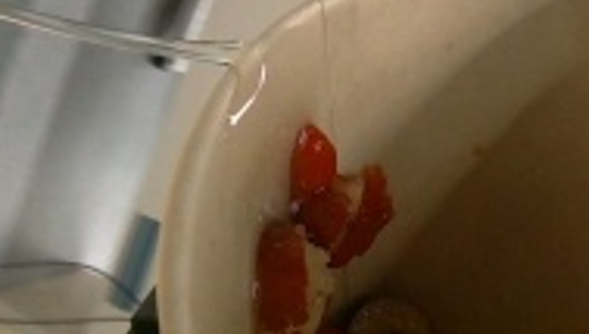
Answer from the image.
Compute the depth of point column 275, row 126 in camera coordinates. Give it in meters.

0.091 m, roughly.

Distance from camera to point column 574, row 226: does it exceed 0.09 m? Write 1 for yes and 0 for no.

1

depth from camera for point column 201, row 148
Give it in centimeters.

7.7 cm.

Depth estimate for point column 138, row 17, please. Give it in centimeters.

Point column 138, row 17 sits about 187.9 cm away.

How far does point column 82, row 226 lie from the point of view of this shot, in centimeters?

That's 200.1 cm.

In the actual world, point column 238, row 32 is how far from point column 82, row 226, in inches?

Around 32.1 in, point to point.

